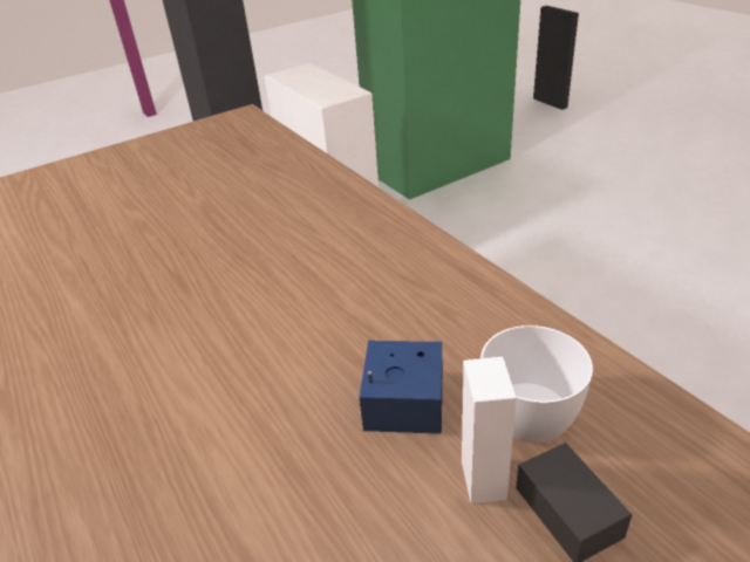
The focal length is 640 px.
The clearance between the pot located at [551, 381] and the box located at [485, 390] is 0.8 in.
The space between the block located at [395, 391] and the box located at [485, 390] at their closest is 1.7 in.
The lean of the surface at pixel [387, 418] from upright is 0 degrees.
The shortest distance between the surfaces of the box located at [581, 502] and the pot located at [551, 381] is 0.9 in.
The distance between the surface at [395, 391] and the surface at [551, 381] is 7.5 in.
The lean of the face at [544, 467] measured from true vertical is 90 degrees.
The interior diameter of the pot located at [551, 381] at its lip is 4.4 in.
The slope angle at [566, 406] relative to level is 88 degrees.
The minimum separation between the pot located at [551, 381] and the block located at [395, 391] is 1.7 in.
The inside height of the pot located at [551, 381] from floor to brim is 3.1 in.
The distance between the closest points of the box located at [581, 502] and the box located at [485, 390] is 0.5 in.
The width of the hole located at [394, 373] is 0.9 in.
